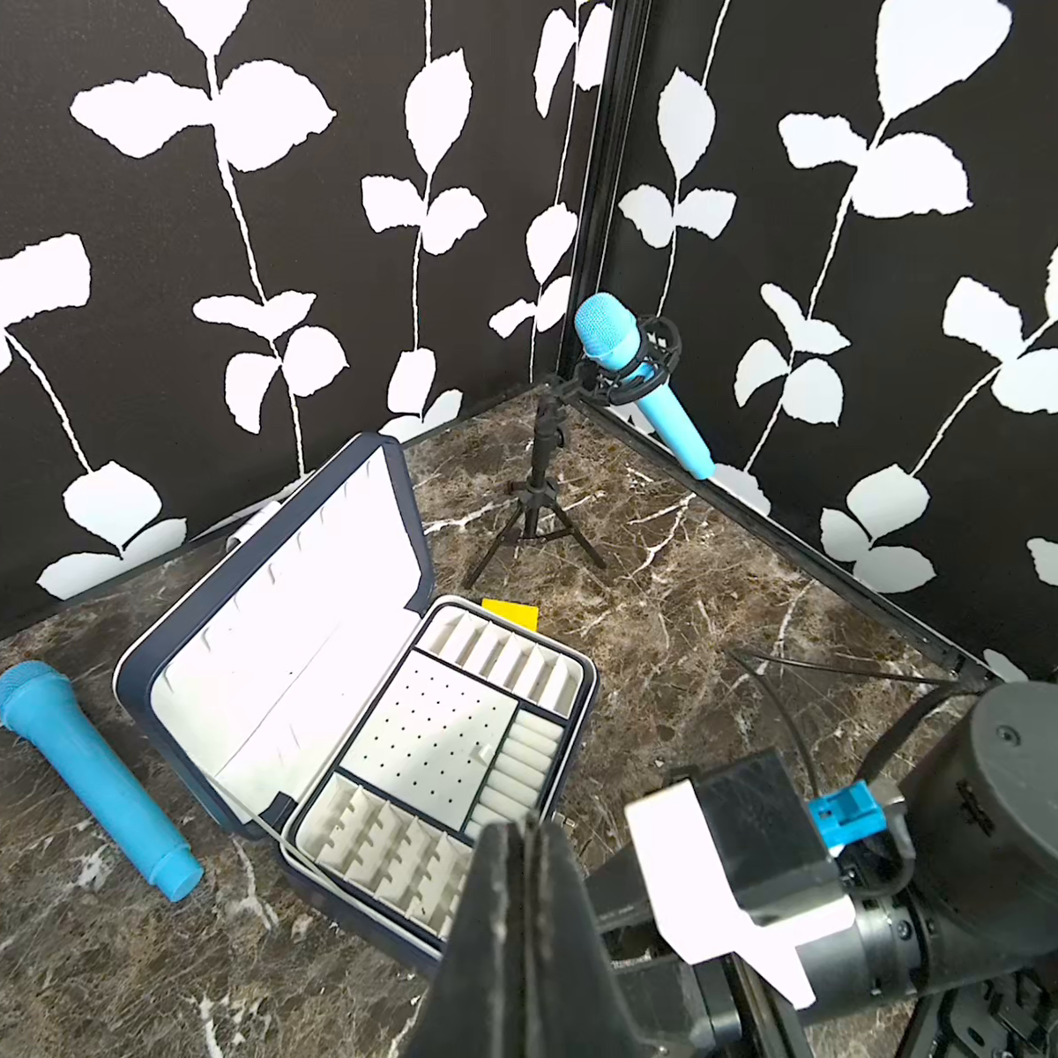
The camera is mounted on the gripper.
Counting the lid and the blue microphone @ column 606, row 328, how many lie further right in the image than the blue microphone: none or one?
none
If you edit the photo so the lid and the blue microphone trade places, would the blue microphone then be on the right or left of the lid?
left
